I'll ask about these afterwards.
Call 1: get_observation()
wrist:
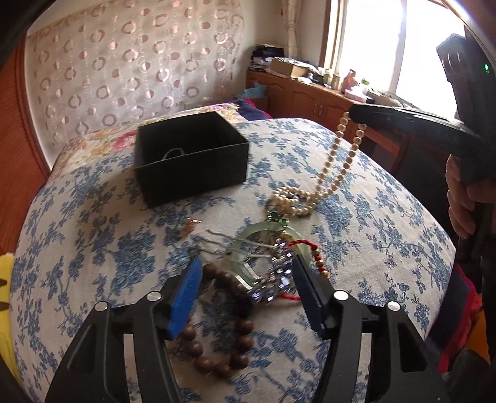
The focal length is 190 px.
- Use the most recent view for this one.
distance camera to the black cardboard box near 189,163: 18 centimetres
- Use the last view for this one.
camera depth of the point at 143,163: 22 centimetres
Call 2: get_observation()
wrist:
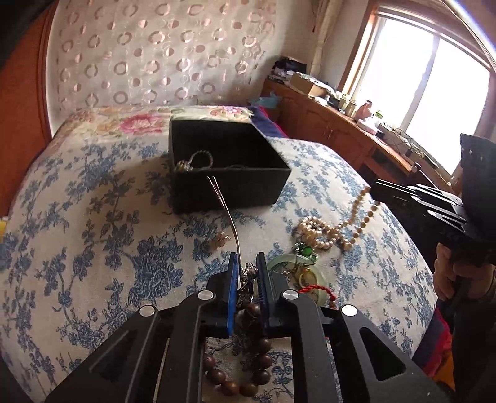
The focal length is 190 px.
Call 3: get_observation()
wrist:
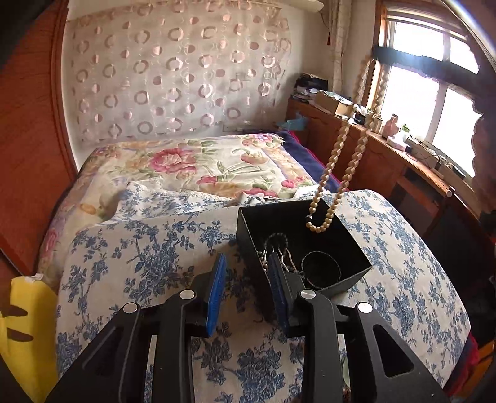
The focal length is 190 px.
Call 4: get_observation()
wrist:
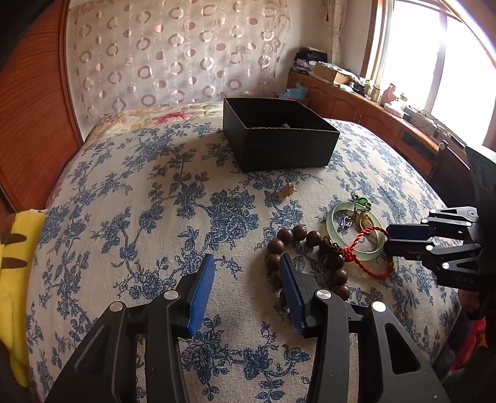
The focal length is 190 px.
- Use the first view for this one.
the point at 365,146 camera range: 122 centimetres
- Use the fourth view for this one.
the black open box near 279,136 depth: 19 centimetres
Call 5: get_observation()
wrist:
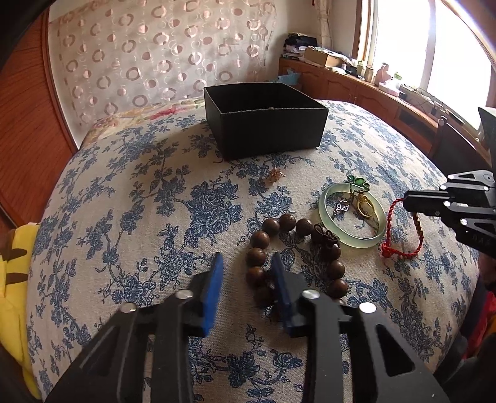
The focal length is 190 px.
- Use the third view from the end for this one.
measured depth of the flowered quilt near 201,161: 101 centimetres
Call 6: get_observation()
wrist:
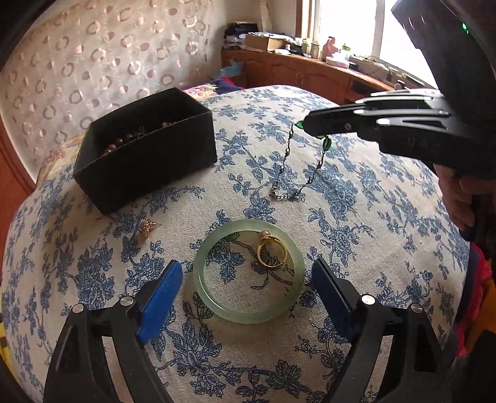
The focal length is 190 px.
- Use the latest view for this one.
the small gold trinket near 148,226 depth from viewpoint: 14 centimetres
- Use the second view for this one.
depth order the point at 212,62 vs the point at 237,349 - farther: the point at 212,62
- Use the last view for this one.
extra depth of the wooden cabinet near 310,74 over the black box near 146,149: 93 centimetres
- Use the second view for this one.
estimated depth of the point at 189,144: 26 centimetres
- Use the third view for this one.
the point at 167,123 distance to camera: 166 centimetres
